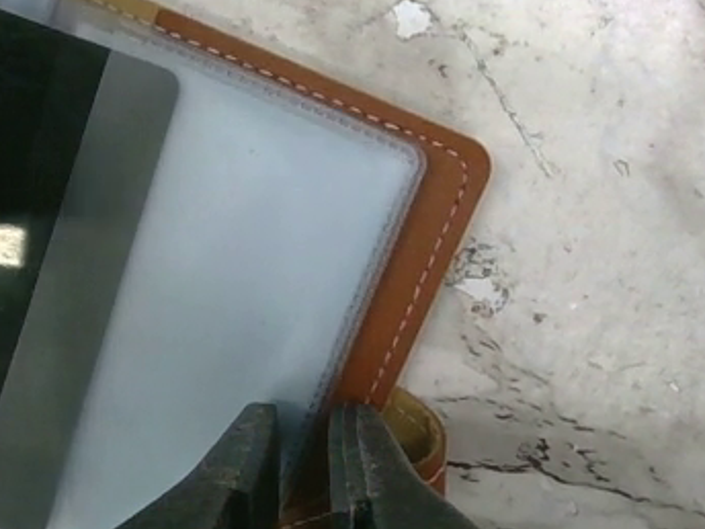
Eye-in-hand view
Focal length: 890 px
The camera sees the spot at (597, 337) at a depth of 14.9 centimetres.
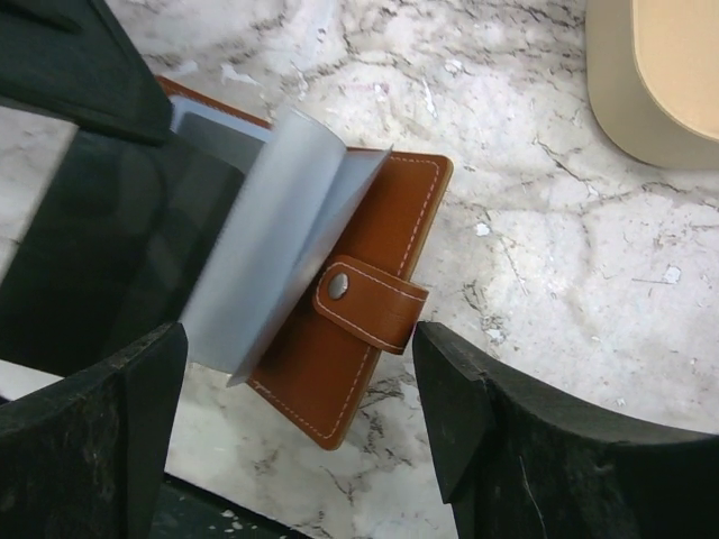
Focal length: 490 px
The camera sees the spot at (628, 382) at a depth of 21.3 centimetres.
